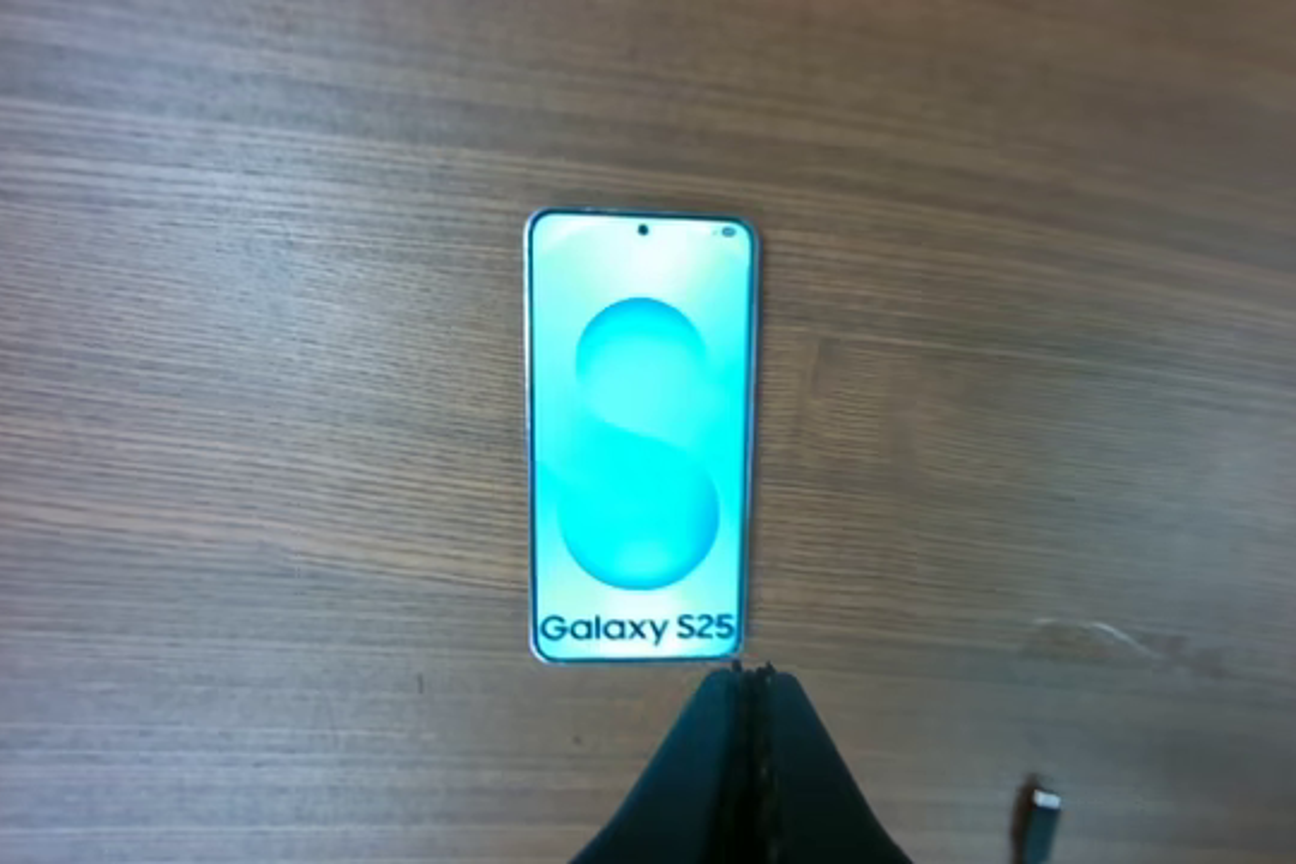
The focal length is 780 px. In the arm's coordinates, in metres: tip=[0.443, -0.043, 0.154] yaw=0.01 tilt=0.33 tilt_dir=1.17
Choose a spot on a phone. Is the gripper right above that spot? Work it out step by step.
Phone: pixel (639, 433)
Going straight down, the gripper lands at: (690, 464)
Gap right in the picture ≈ -0.016 m
Gap up in the picture ≈ 0.010 m
Picture right, in the arm's axes = (cos(yaw), sin(yaw)) = (cos(0.01), sin(0.01)) = (1.000, 0.010)
Picture up, in the arm's axes = (-sin(yaw), cos(yaw)) = (-0.010, 1.000)
Move = gap right · picture right + gap up · picture up = -0.016 · (1.000, 0.010) + 0.010 · (-0.010, 1.000) = (-0.016, 0.010) m
Target = tip + move = (0.443, -0.043) + (-0.016, 0.010) = (0.427, -0.033) m
Distance to move = √((-0.016)² + 0.010²) = 0.019 m
Lined up (within 0.02 m)? 0.019 < 0.02, so yes
